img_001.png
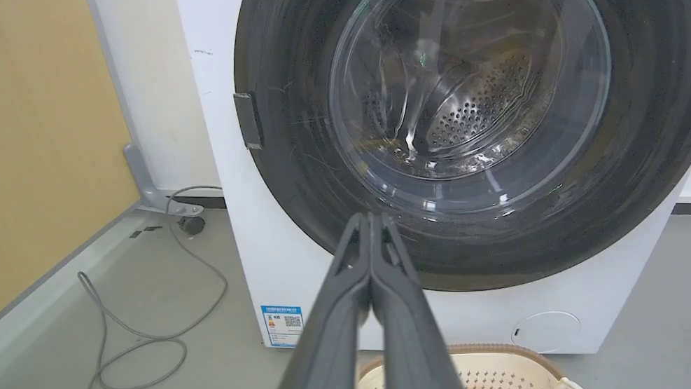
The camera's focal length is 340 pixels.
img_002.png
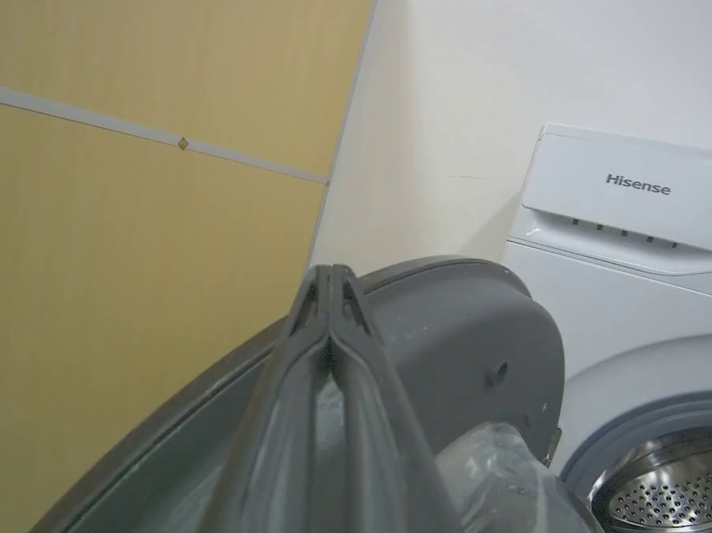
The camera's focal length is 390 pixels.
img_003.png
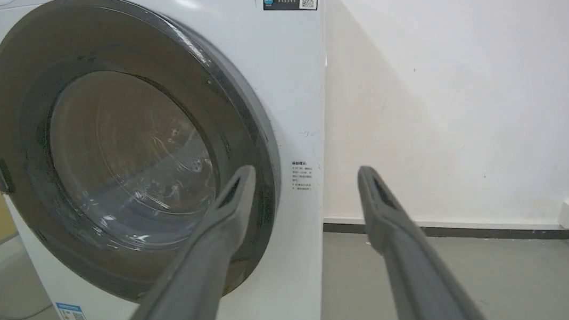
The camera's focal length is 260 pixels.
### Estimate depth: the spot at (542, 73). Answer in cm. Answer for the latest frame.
71.6 cm

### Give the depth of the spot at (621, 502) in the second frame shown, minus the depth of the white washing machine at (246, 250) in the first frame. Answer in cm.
20.3 cm

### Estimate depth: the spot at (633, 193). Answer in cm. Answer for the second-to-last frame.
37.1 cm

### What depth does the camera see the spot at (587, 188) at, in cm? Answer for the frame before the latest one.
38.5 cm

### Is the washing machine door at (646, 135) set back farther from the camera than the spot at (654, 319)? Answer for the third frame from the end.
no

